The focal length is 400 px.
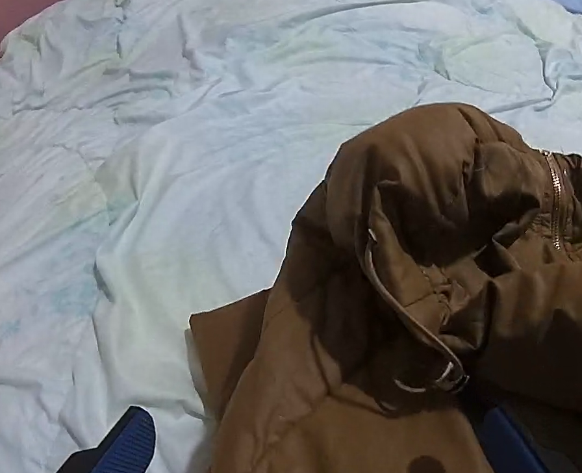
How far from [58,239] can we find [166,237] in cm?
14.2

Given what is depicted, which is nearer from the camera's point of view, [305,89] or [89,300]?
[89,300]

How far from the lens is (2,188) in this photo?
50.9cm

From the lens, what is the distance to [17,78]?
77.4 cm

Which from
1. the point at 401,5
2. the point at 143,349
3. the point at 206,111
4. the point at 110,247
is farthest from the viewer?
the point at 401,5

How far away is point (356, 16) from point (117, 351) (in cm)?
81.3

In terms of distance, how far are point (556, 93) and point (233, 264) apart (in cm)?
82.1

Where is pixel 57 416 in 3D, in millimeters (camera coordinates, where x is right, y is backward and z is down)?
(-194, -266, 137)

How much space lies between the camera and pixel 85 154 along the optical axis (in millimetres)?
558

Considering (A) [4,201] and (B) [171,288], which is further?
(A) [4,201]

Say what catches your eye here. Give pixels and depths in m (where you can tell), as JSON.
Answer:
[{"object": "rumpled pale blue quilt", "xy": [122, 195], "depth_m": 0.475}, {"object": "brown padded jacket", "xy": [447, 378]}]

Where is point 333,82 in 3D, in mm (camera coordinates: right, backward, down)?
(73, -698, -282)

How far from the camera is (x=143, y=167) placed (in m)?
0.51

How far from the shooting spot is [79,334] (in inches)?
12.76

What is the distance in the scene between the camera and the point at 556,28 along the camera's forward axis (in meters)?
0.85

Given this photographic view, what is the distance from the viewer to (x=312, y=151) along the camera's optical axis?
1.814ft

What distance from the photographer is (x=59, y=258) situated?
399mm

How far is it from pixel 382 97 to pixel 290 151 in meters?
0.24
